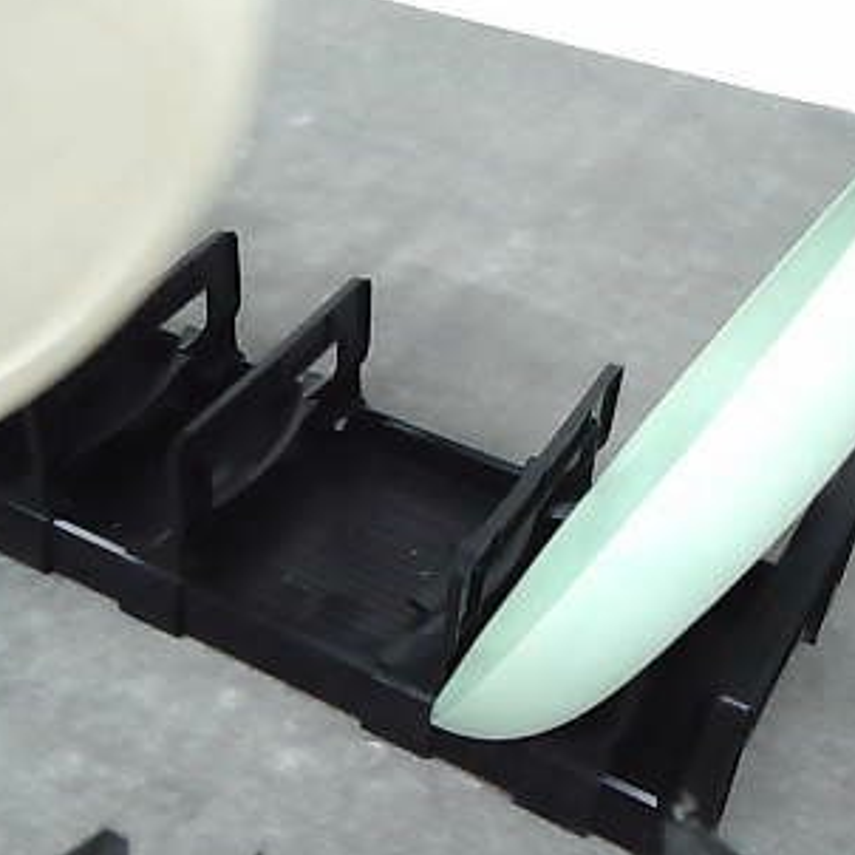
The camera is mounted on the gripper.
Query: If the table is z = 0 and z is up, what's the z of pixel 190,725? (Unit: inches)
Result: 0.0
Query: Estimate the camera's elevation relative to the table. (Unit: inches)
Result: 12.2
